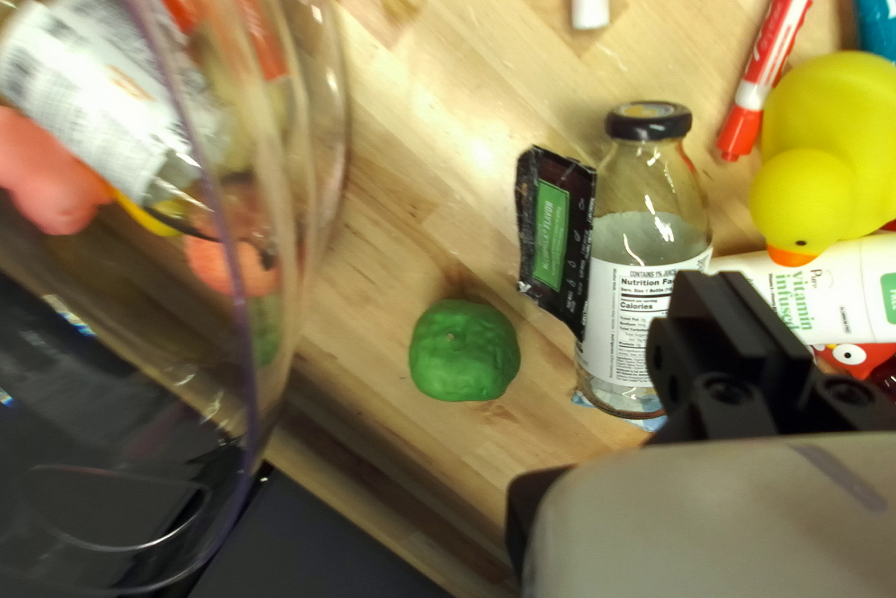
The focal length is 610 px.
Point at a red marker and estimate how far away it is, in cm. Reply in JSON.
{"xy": [760, 77], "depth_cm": 30.1}
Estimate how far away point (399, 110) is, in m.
0.36
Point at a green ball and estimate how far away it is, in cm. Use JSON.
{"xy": [463, 348], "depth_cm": 37.8}
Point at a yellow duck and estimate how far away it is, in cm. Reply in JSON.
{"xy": [843, 147], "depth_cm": 27.6}
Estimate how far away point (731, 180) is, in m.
0.34
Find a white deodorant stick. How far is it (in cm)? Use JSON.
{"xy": [859, 297], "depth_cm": 30.4}
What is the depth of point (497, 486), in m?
0.52
